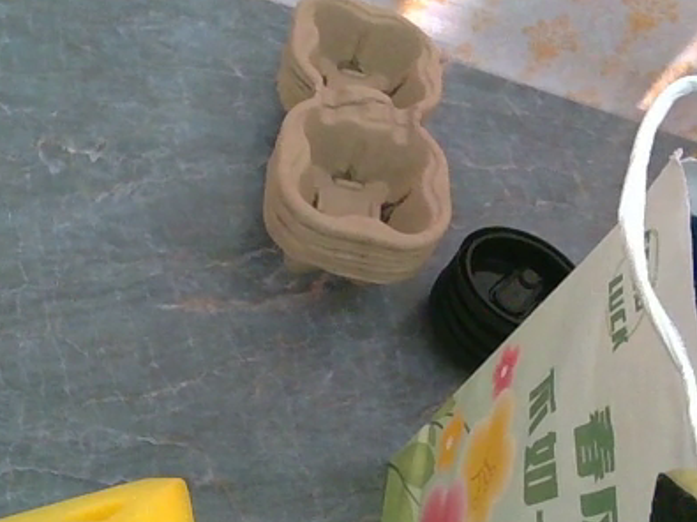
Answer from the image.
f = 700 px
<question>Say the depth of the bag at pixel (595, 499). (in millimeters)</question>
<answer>178 mm</answer>
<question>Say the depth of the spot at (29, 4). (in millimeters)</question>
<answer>507 mm</answer>
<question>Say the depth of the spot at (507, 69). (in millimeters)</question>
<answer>664 mm</answer>
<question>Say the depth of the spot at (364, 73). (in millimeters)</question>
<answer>515 mm</answer>
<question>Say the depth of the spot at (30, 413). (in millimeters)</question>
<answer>355 mm</answer>
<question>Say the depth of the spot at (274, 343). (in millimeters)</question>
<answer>417 mm</answer>
